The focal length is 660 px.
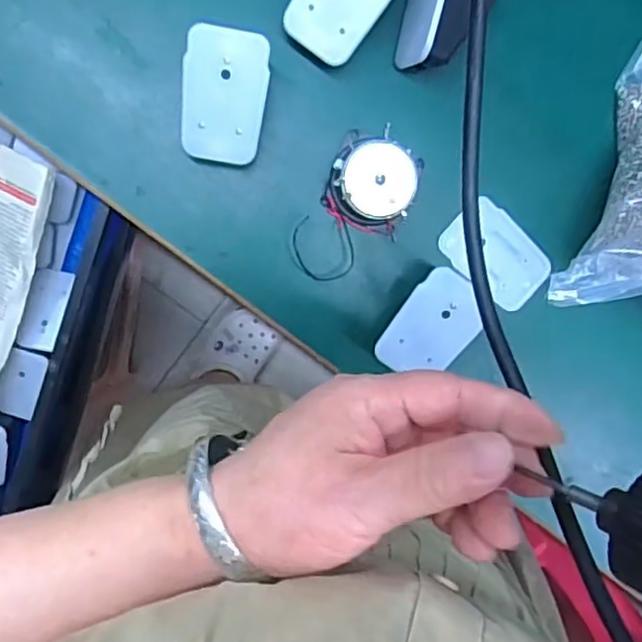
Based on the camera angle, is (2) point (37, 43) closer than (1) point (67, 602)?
No

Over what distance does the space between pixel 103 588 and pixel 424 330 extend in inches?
9.18

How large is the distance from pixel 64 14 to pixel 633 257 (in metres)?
0.339

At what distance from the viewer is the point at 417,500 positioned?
211mm

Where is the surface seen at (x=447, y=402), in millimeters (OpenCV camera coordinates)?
(44, 28, 229)

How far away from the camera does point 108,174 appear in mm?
389

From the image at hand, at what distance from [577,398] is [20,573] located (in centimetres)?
36.6

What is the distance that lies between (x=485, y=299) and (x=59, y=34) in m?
0.286

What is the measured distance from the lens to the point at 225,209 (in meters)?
0.404

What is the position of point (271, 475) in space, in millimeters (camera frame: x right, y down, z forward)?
(-16, 51, 220)

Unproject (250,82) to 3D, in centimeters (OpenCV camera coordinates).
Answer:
(-3.9, -13.0, 36.0)

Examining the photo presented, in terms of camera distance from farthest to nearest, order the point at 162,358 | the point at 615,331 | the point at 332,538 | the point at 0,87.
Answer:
1. the point at 162,358
2. the point at 615,331
3. the point at 0,87
4. the point at 332,538

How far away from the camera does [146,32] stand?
382mm

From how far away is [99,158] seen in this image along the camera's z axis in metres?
0.387

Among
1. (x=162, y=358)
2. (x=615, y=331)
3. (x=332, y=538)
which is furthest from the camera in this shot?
(x=162, y=358)

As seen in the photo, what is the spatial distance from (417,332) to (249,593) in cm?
21.7

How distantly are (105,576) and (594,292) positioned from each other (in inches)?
10.41

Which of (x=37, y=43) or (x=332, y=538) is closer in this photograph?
(x=332, y=538)

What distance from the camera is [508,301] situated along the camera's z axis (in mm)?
427

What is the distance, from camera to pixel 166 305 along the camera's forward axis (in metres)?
1.131

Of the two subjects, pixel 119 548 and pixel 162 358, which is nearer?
pixel 119 548

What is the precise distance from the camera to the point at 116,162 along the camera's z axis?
0.390 m

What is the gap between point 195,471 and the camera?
0.233m
